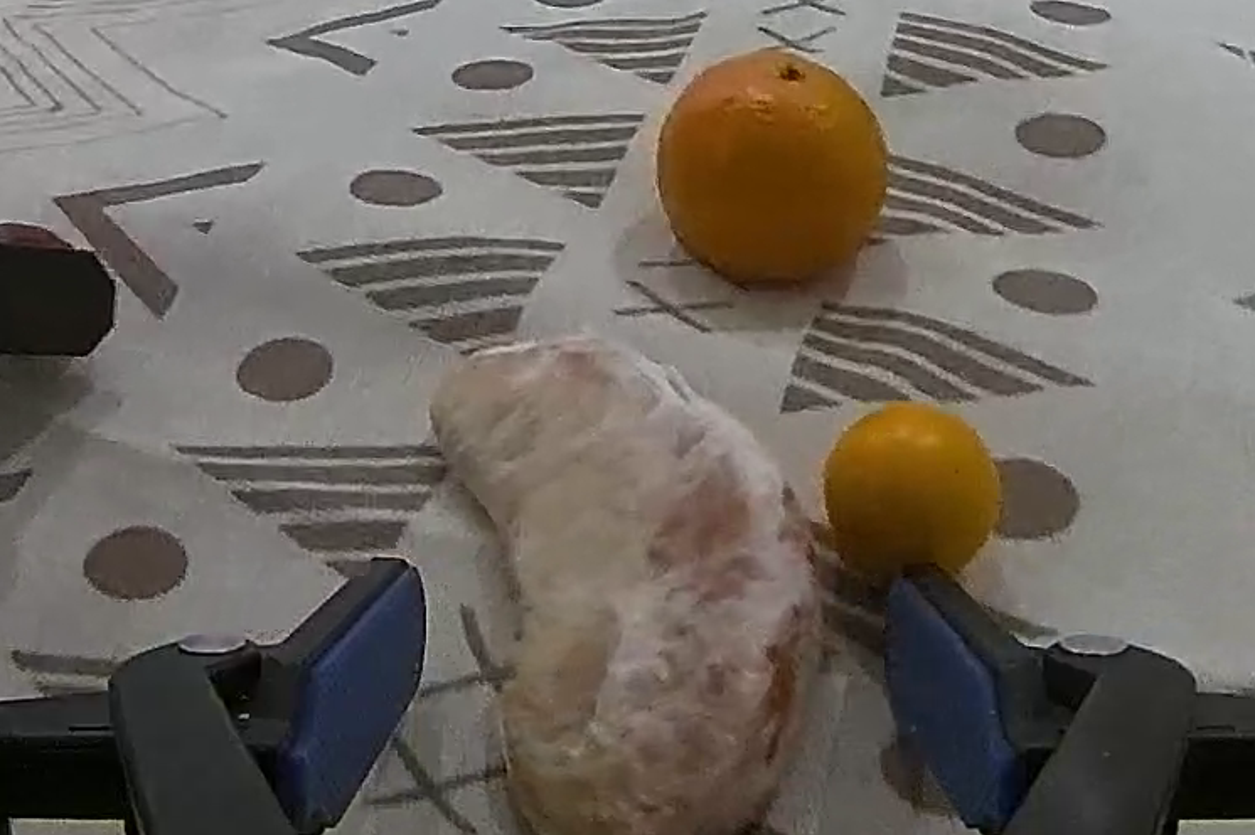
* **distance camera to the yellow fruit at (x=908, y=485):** 0.163 metres
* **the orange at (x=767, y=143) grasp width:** 0.040 metres
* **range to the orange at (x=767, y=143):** 0.212 metres
